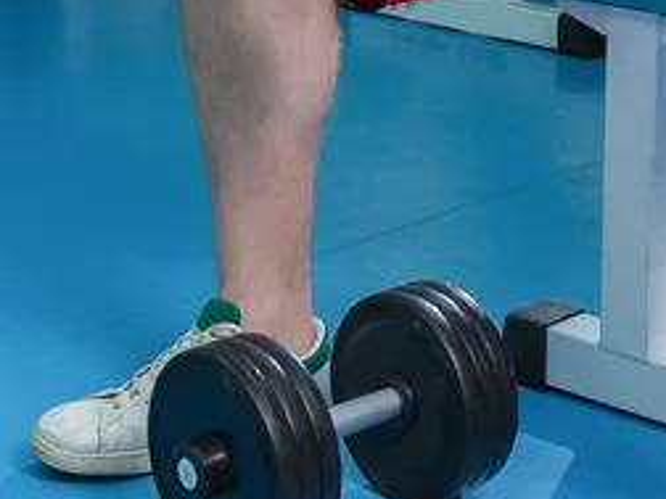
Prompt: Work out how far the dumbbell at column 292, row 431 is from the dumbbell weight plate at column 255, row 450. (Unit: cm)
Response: 3.4 cm

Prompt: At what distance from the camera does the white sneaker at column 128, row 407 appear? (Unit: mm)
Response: 2328 mm

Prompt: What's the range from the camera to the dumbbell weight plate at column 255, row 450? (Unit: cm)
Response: 209.8 cm

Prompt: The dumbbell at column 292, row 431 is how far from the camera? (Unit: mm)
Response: 2086 mm

